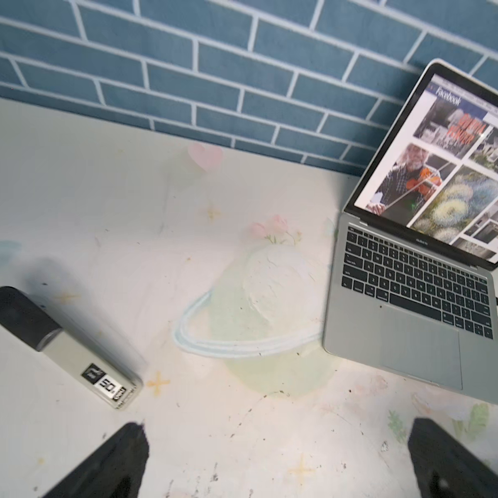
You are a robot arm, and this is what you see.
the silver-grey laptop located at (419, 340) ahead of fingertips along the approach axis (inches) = 10
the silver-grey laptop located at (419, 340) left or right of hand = right
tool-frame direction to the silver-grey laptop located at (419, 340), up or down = down
